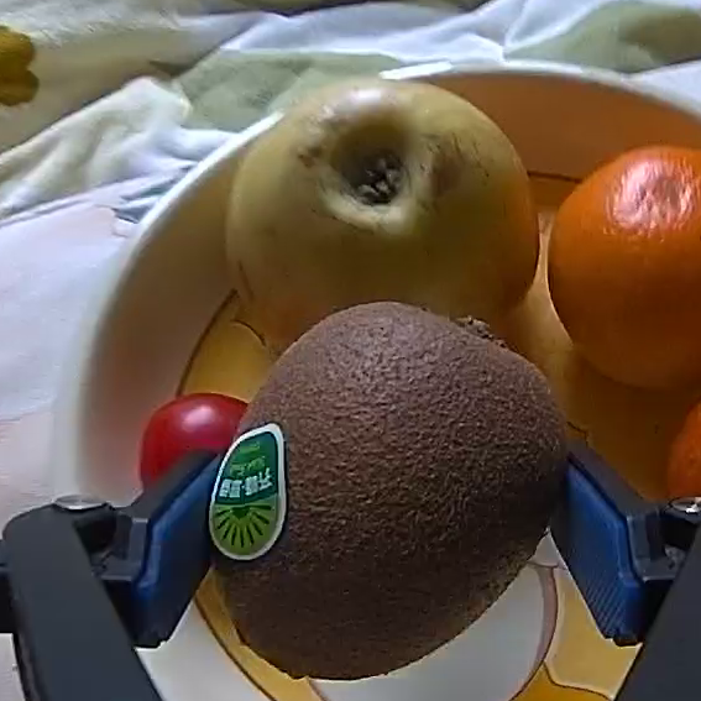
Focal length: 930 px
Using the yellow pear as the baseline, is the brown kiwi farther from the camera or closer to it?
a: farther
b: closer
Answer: b: closer
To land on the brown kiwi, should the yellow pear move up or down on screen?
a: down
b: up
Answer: a: down
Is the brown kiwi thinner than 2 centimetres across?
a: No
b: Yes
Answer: a: No
